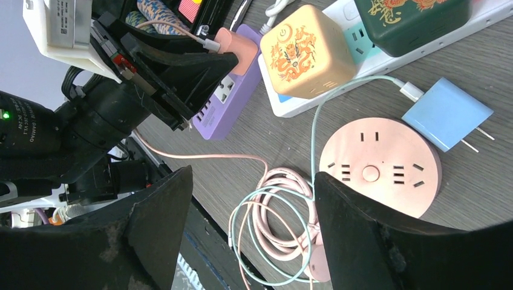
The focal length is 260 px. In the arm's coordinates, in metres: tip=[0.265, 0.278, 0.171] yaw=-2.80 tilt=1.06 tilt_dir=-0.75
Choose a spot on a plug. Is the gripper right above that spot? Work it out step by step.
Plug: pixel (446, 114)
Going straight down, the gripper lands at: (341, 164)
Gap right in the image ≈ 0.082 m
Gap up in the image ≈ 0.041 m
Image right, in the arm's axes = (cos(yaw), sin(yaw)) = (cos(-2.80), sin(-2.80)) = (-0.942, -0.335)
Image up, in the arm's axes = (-sin(yaw), cos(yaw)) = (0.335, -0.942)
Move = gap right × image right + gap up × image up = 0.082 × (-0.942, -0.335) + 0.041 × (0.335, -0.942) = (-0.064, -0.066) m
New position = tip + move = (0.265, 0.278) + (-0.064, -0.066) = (0.201, 0.212) m
Distance to move = √((-0.064)² + (-0.066)²) = 0.092 m
Lined up (within 0.02 m)? 0.092 ≥ 0.02, so no
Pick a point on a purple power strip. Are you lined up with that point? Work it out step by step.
Purple power strip: pixel (214, 120)
Going straight down, the gripper lands at: (341, 164)
Gap right in the image ≈ -0.178 m
Gap up in the image ≈ 0.053 m
Image right, in the arm's axes = (cos(yaw), sin(yaw)) = (cos(-2.80), sin(-2.80)) = (-0.942, -0.335)
Image up, in the arm's axes = (-sin(yaw), cos(yaw)) = (0.335, -0.942)
Move = gap right × image right + gap up × image up = -0.178 × (-0.942, -0.335) + 0.053 × (0.335, -0.942) = (0.185, 0.010) m
New position = tip + move = (0.265, 0.278) + (0.185, 0.010) = (0.450, 0.288) m
Distance to move = √(0.185² + 0.010²) = 0.185 m
Lined up (within 0.02 m)? 0.185 ≥ 0.02, so no
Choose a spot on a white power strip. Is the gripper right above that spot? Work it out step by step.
White power strip: pixel (496, 13)
Going straight down, the gripper lands at: (341, 164)
Gap right in the image ≈ 0.110 m
Gap up in the image ≈ 0.109 m
Image right, in the arm's axes = (cos(yaw), sin(yaw)) = (cos(-2.80), sin(-2.80)) = (-0.942, -0.335)
Image up, in the arm's axes = (-sin(yaw), cos(yaw)) = (0.335, -0.942)
Move = gap right × image right + gap up × image up = 0.110 × (-0.942, -0.335) + 0.109 × (0.335, -0.942) = (-0.067, -0.140) m
New position = tip + move = (0.265, 0.278) + (-0.067, -0.140) = (0.198, 0.138) m
Distance to move = √((-0.067)² + (-0.140)²) = 0.155 m
Lined up (within 0.02 m)? 0.155 ≥ 0.02, so no
